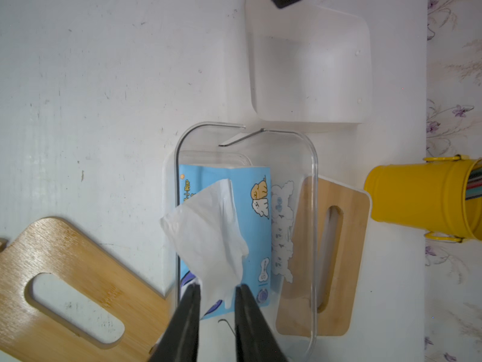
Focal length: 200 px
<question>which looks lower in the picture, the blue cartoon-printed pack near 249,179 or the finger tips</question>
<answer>the finger tips</answer>
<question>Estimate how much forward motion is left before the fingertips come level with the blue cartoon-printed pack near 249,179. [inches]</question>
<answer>about 4.5 in</answer>
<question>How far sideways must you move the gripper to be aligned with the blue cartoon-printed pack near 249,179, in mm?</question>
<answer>right 33 mm</answer>
